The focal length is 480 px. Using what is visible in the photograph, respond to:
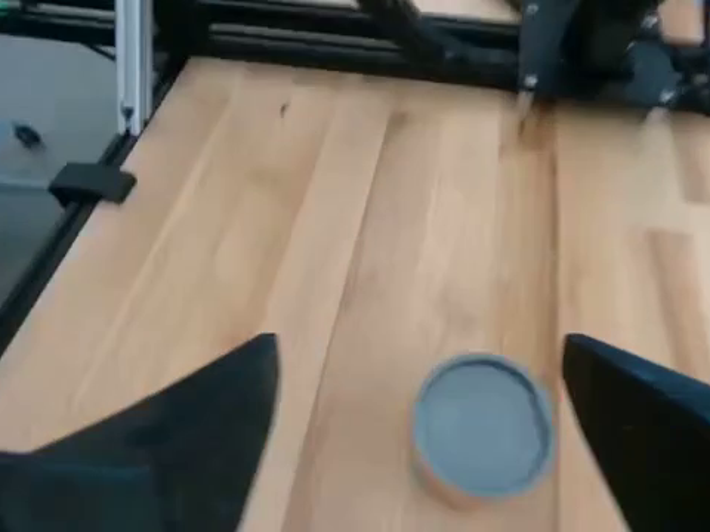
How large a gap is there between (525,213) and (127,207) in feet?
0.956

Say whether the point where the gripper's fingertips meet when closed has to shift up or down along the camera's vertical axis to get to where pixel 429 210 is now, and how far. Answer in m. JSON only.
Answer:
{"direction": "up", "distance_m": 0.059}

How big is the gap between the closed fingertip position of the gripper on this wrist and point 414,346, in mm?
188

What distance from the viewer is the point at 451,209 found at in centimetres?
34.8

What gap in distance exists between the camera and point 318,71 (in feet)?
1.443

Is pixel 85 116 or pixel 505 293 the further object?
pixel 85 116

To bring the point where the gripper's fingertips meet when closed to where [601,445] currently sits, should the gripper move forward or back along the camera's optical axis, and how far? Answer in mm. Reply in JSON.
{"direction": "back", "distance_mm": 19}

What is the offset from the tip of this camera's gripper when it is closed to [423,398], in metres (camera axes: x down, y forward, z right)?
(0.042, 0.113, 0.015)

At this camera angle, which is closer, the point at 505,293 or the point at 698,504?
the point at 698,504

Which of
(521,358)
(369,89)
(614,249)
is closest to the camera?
(521,358)

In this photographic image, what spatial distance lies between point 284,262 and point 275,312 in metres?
0.038

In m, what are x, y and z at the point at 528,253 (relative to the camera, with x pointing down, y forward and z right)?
(-0.009, 0.325, 0.120)

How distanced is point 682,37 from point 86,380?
1.870 feet

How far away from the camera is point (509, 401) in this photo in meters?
0.218

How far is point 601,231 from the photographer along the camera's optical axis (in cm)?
33.2

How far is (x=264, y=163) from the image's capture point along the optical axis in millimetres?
380

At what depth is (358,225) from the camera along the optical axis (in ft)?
1.127

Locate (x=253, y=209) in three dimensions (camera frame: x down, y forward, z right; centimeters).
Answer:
(-4.2, 35.6, -7.3)

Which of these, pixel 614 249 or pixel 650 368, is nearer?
pixel 650 368

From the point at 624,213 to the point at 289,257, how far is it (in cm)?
24.5

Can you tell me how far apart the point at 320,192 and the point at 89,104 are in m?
1.703

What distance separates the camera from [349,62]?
43.1cm

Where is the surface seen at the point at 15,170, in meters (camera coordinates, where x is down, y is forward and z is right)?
(-0.299, 1.555, -1.061)

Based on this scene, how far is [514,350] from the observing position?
288 mm

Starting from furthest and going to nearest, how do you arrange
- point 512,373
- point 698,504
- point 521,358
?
point 521,358 → point 512,373 → point 698,504

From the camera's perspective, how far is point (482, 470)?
7.98 inches

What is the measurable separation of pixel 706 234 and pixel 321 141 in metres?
0.295
